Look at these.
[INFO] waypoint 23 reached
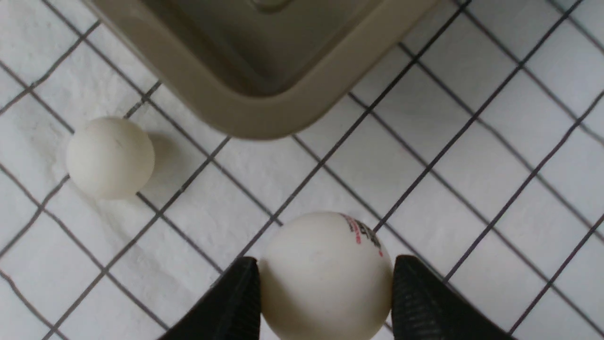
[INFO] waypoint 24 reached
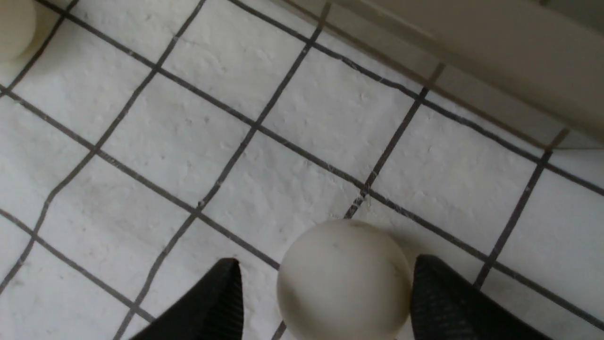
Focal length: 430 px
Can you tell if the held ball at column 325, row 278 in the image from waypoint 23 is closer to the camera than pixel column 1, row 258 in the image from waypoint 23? Yes
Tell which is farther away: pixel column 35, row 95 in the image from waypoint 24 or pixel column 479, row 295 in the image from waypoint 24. Pixel column 35, row 95 in the image from waypoint 24
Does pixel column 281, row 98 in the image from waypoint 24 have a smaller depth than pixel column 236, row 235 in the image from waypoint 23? Yes
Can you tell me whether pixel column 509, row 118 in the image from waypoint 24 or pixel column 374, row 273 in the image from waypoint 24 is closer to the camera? Pixel column 374, row 273 in the image from waypoint 24
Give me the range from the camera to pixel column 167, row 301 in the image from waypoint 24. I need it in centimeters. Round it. About 15cm
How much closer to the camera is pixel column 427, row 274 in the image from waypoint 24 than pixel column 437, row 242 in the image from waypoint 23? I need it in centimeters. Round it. 15cm
